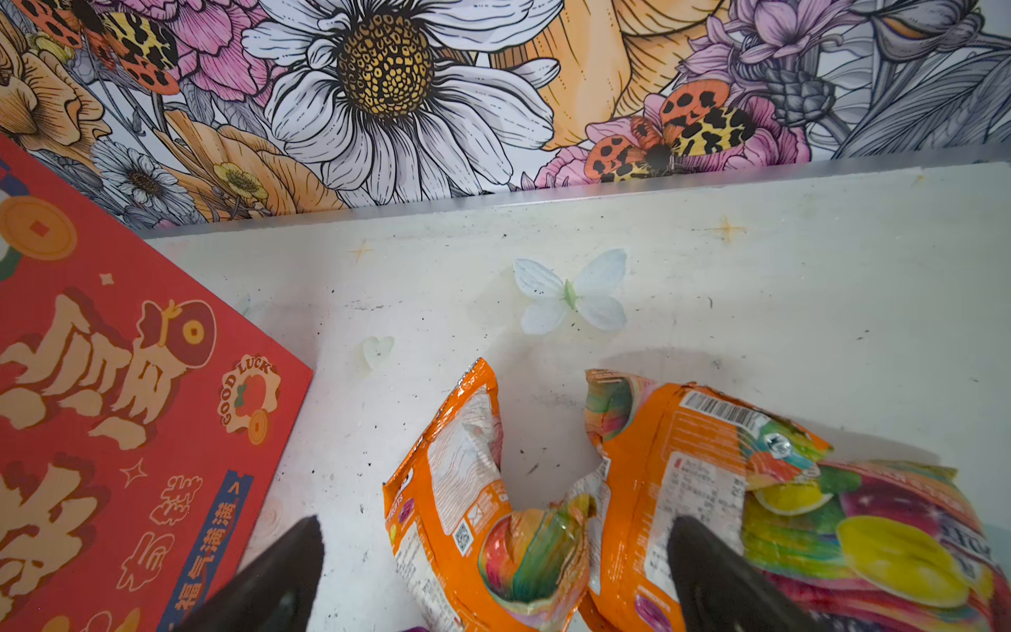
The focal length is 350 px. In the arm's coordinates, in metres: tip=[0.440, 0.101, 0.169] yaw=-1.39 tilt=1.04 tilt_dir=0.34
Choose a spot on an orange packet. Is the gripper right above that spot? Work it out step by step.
Orange packet: pixel (493, 567)
Going straight down, the gripper lands at: (536, 549)
Gap right in the image ~ -0.021 m
Gap up in the image ~ -0.006 m
Image right, in the arm's axes = (cos(yaw), sin(yaw)) = (cos(-1.39), sin(-1.39)) = (0.180, -0.984)
Image up, in the arm's axes = (-sin(yaw), cos(yaw)) = (0.984, 0.180)
Move = gap right * image right + gap up * image up = -0.021 * (0.180, -0.984) + (-0.006) * (0.984, 0.180) = (-0.010, 0.020) m
New position = tip + move = (0.440, 0.101) + (-0.010, 0.020) = (0.430, 0.121) m
Distance to move = sqrt((-0.010)**2 + 0.020**2) = 0.022 m
Lined up (within 0.02 m)? 0.022 >= 0.02, so no
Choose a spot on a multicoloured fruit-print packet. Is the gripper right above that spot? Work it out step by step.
Multicoloured fruit-print packet: pixel (869, 541)
Going straight down, the gripper lands at: (536, 549)
Gap right in the image ~ 0.146 m
Gap up in the image ~ 0.002 m
Image right, in the arm's axes = (cos(yaw), sin(yaw)) = (cos(-1.39), sin(-1.39)) = (0.180, -0.984)
Image up, in the arm's axes = (-sin(yaw), cos(yaw)) = (0.984, 0.180)
Move = gap right * image right + gap up * image up = 0.146 * (0.180, -0.984) + 0.002 * (0.984, 0.180) = (0.028, -0.143) m
New position = tip + move = (0.440, 0.101) + (0.028, -0.143) = (0.468, -0.042) m
Distance to move = sqrt(0.028**2 + (-0.143)**2) = 0.146 m
Lined up (within 0.02 m)? 0.146 >= 0.02, so no
